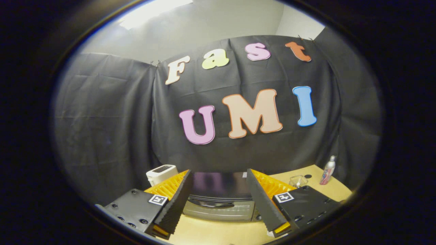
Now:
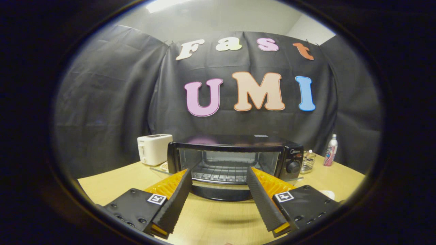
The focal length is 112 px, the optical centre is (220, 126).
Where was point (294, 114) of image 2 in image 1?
[293, 132]
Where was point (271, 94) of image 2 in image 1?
[266, 116]
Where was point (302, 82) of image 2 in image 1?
[300, 93]
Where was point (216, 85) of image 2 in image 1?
[208, 113]
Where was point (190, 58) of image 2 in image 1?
[179, 82]
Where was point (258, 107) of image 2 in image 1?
[253, 131]
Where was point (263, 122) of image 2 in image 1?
[261, 145]
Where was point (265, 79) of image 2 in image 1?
[259, 99]
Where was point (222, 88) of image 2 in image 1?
[215, 115]
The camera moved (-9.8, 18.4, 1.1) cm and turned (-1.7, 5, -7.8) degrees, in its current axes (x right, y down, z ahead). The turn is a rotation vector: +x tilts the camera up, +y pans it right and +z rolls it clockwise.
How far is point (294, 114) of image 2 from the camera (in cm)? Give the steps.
Same point in image 1: (293, 132)
Lens distortion: too large to triangulate
Depth by eye: about 64.3 cm
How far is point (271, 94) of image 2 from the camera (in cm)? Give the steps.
Same point in image 1: (266, 116)
Lens distortion: too large to triangulate
Depth by eye: about 66.4 cm
